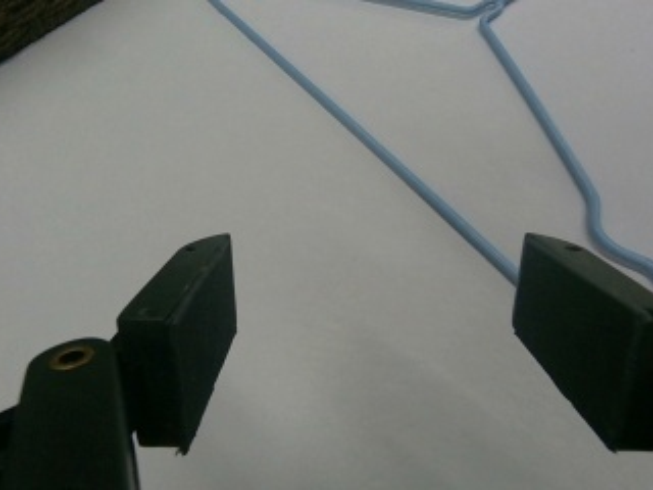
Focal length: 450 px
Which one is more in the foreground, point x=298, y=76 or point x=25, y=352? point x=25, y=352
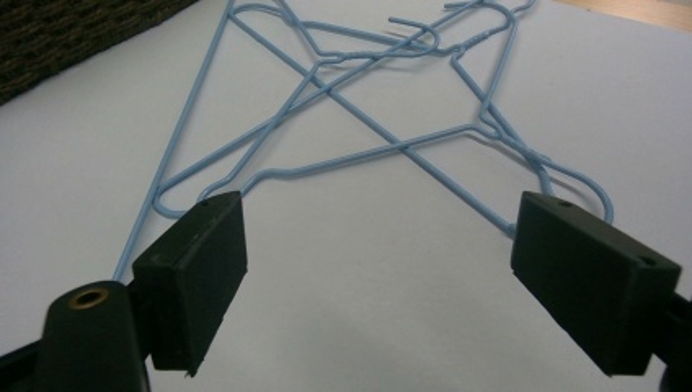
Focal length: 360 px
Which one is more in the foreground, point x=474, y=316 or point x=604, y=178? point x=474, y=316
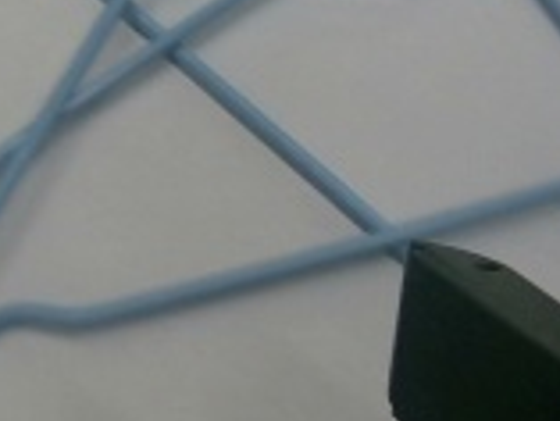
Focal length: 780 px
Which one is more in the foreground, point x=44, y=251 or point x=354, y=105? point x=44, y=251
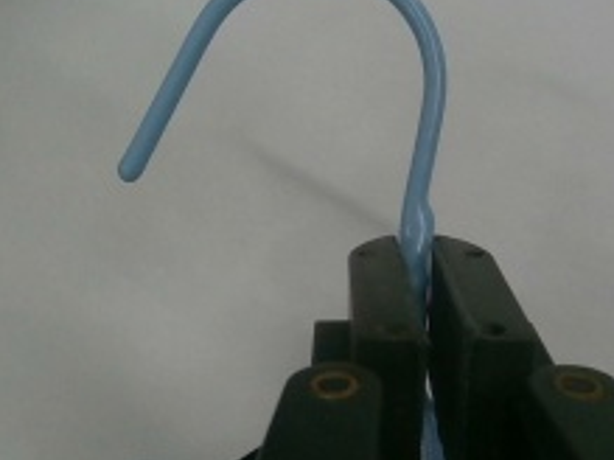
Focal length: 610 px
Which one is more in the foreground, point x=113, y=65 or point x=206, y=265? point x=206, y=265
